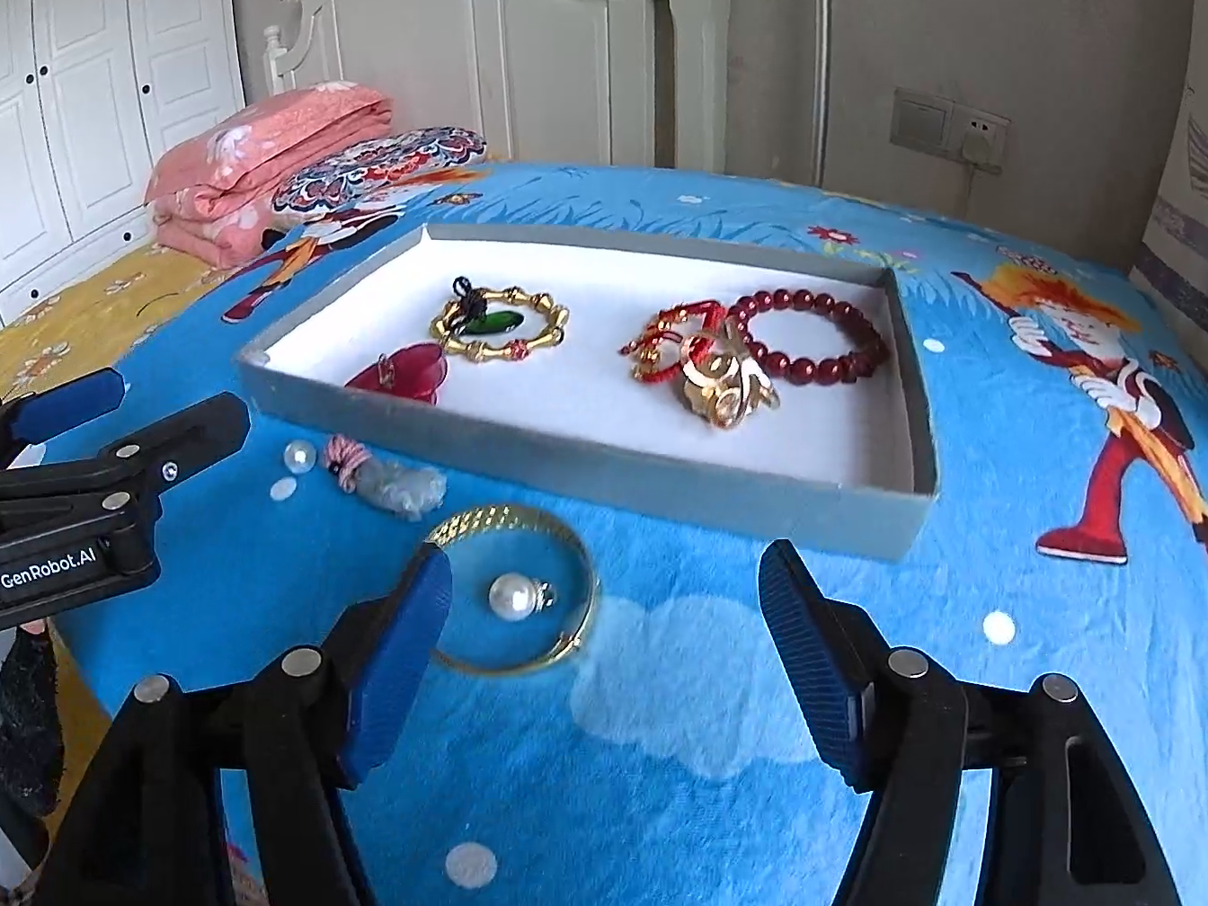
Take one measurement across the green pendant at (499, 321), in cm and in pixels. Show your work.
Physical size ≈ 3.1 cm
Edge pixels: (462, 328), (523, 318)
Size in pixels = √((523 - 462)² + (328 - 318)²) = 62 px
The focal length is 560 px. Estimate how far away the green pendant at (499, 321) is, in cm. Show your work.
Distance = focal length · physical size / size in pixels = 560 · 3.1 / 62 = 28.0 cm
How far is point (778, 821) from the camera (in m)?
0.103
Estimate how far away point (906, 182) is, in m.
0.680
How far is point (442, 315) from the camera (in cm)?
27.7
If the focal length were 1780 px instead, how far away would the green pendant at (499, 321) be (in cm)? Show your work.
Distance = focal length · physical size / size in pixels = 1780 · 3.1 / 62 = 89.0 cm
